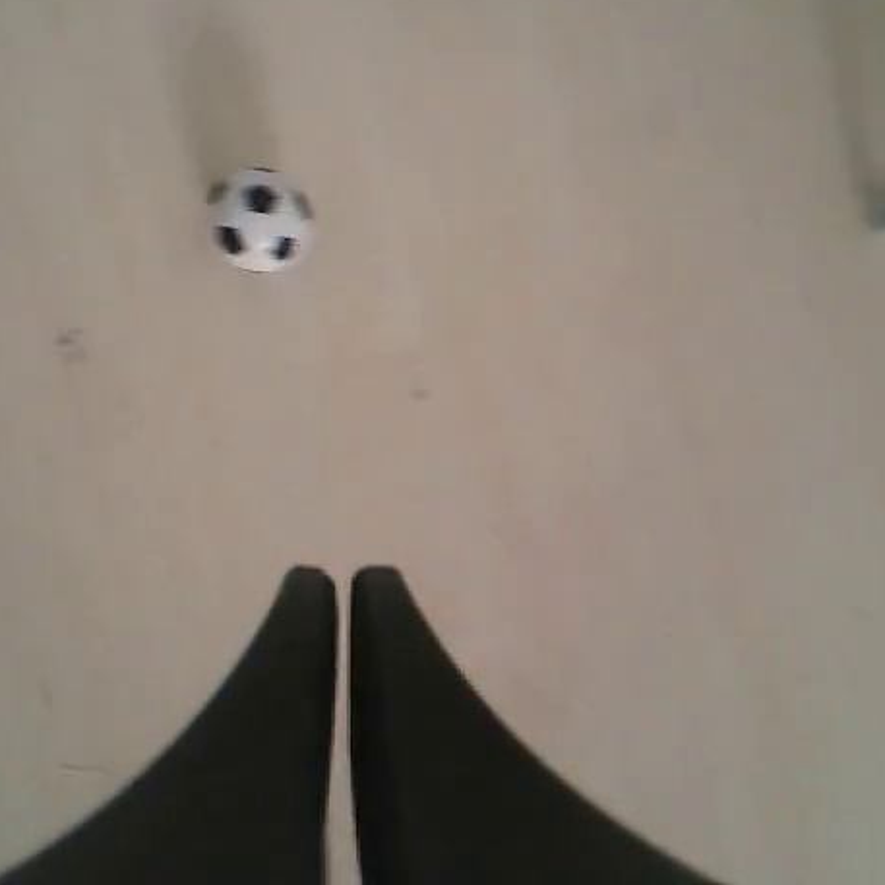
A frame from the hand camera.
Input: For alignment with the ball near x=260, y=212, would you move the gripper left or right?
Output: My answer: left.
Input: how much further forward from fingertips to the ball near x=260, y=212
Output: The ball near x=260, y=212 is 209 millimeters ahead.
